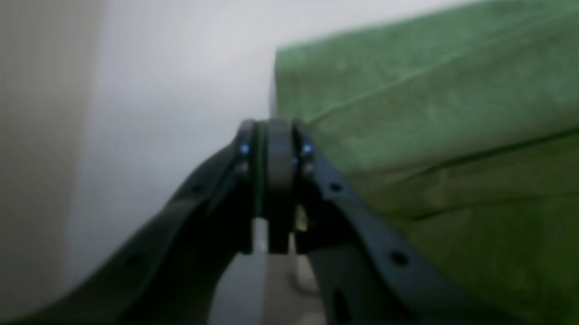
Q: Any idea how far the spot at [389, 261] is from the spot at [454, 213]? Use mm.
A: Close to 123 millimetres.
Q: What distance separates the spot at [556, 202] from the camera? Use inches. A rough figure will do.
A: I'd estimate 6 inches.
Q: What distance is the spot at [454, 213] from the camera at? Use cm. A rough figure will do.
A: The depth is 17 centimetres.
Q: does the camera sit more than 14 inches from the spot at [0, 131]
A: no
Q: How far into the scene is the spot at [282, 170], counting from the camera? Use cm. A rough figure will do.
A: About 10 centimetres.
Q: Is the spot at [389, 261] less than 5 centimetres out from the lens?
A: no
